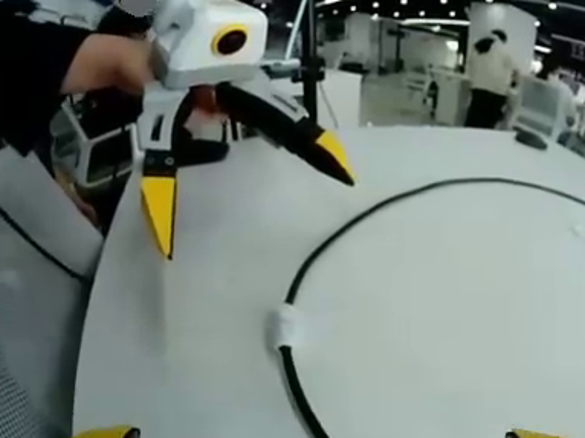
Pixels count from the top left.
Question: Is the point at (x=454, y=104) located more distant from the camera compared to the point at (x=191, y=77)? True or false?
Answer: true

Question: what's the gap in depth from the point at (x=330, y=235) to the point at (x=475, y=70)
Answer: 2.272 m

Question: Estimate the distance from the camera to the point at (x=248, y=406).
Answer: 0.165 m

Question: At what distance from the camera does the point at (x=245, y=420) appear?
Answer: 0.157 m

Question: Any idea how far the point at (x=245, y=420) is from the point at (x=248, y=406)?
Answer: 0.009 m

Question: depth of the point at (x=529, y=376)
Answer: 0.161 m

